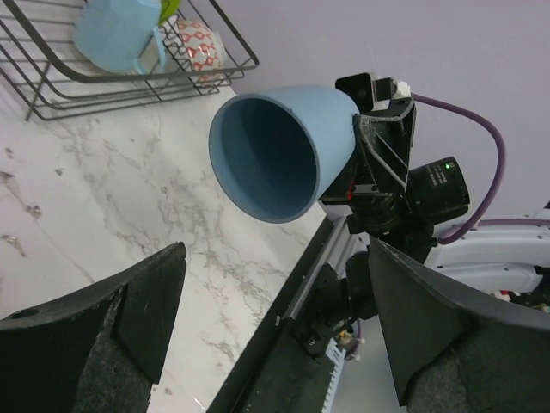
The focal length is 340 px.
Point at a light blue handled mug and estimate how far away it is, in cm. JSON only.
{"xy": [281, 144], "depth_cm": 25.3}
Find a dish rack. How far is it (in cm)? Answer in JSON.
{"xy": [52, 77], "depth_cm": 41.6}
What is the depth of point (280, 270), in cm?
56.1
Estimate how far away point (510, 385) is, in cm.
6.0
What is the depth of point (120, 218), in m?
0.393
